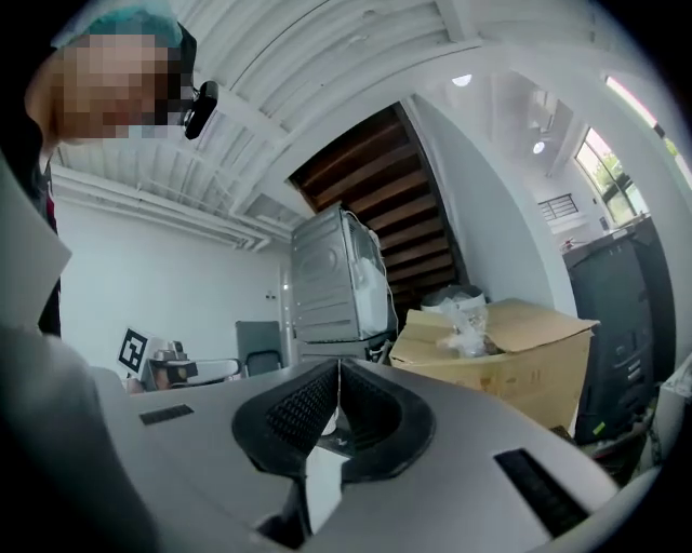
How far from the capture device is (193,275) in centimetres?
160.1

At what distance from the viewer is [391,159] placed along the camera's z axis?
129.0 centimetres

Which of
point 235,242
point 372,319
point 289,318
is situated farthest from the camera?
point 289,318

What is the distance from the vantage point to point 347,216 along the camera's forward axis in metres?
1.022

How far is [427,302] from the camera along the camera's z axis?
4.043 feet

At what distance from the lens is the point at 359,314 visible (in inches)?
32.41

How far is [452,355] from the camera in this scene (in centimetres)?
37.7

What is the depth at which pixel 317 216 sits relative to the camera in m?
1.080

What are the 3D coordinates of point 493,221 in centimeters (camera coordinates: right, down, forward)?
(81.2, -29.7, 68.3)

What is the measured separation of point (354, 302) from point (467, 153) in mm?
1034

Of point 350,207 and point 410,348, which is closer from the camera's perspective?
point 410,348

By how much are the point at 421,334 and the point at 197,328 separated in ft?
7.284

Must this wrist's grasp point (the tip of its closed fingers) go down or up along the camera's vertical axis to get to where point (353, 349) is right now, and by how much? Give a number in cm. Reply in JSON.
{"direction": "down", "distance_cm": 31.9}

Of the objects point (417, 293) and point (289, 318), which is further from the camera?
point (289, 318)

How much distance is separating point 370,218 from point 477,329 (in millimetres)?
1655

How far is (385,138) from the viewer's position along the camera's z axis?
3.829 feet

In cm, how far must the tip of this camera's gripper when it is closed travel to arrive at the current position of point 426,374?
38.4

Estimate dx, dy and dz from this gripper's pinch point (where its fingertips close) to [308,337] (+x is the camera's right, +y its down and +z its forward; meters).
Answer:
(-0.216, 0.327, 0.854)

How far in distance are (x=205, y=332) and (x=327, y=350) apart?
1.682 metres

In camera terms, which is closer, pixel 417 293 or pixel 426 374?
pixel 426 374

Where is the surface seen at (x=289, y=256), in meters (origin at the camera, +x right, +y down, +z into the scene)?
(-1.030, -0.366, 2.923)

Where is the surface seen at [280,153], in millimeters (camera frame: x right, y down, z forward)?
(-550, -1051, 1152)

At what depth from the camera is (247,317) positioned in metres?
2.009

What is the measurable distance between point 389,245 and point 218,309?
7.463 feet

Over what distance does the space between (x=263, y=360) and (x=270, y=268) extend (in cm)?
144.6

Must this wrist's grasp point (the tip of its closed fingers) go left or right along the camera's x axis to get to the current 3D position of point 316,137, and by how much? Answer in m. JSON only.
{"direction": "left", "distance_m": 0.225}

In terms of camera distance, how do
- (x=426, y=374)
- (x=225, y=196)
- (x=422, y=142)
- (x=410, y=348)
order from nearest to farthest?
(x=426, y=374)
(x=410, y=348)
(x=422, y=142)
(x=225, y=196)
